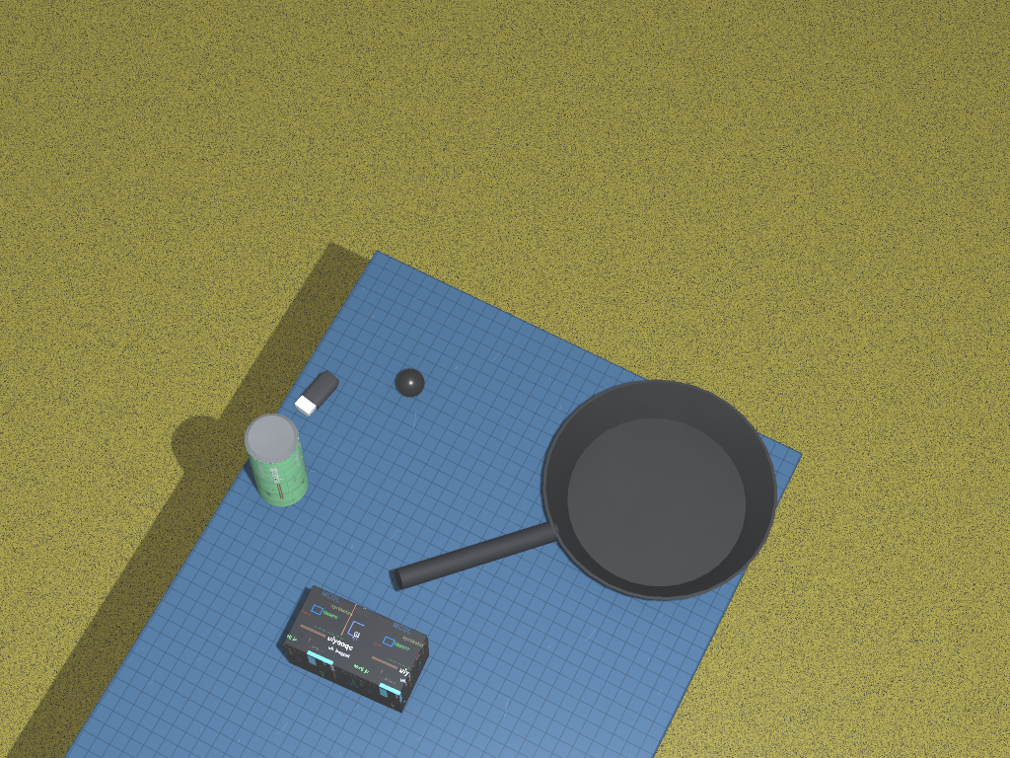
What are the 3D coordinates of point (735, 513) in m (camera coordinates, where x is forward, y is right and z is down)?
(2.013, 0.239, 0.140)

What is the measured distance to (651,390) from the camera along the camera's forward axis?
6.666ft

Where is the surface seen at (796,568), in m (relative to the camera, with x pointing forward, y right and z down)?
(2.823, 0.425, 0.276)

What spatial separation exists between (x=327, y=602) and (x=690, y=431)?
0.432 m

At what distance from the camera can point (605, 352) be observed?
2.955 metres

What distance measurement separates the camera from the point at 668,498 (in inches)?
79.44

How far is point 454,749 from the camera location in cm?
191.3

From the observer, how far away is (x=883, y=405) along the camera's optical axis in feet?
9.608

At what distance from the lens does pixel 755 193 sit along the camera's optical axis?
3070mm

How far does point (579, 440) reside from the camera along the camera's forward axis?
2.027 metres

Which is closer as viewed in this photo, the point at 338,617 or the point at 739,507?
the point at 338,617

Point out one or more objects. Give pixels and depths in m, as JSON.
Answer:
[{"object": "can", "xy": [276, 459], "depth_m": 1.890}, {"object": "box", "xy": [357, 648], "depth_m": 1.877}]

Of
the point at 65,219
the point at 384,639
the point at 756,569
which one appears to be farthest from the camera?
the point at 65,219

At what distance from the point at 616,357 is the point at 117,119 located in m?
0.892

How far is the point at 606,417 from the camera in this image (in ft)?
6.684

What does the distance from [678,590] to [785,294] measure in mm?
1130

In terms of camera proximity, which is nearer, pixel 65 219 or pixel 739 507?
pixel 739 507

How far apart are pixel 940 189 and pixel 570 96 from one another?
2.000ft
